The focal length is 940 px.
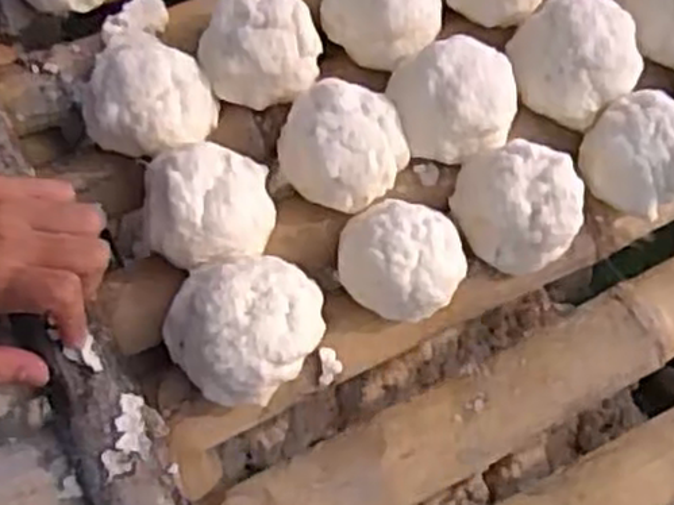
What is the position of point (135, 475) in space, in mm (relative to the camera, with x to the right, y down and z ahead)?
(-103, 115, 480)

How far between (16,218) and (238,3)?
0.174 metres

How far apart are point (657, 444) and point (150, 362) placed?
0.989 feet

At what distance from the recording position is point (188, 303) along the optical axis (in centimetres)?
48.7

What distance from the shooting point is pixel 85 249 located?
480mm

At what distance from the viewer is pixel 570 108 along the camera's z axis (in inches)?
22.74

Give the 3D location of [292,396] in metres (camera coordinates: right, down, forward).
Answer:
(-0.025, 0.081, 0.530)

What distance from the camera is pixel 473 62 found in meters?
0.548

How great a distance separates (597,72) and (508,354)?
17.8cm

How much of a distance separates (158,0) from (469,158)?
0.701ft

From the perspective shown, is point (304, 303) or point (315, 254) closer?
point (304, 303)

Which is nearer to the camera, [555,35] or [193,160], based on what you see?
[193,160]

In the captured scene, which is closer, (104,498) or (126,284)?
(104,498)

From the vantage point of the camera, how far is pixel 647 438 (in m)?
0.561

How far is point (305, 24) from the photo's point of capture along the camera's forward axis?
0.544 meters

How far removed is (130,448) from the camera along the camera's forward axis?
48.3cm

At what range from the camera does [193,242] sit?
1.667 feet

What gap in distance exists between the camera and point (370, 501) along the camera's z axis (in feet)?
1.695

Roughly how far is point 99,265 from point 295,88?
0.164 metres

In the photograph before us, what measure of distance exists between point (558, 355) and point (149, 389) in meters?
0.241

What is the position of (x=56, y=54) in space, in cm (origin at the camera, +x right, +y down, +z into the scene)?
(-16.8, -11.8, 55.6)
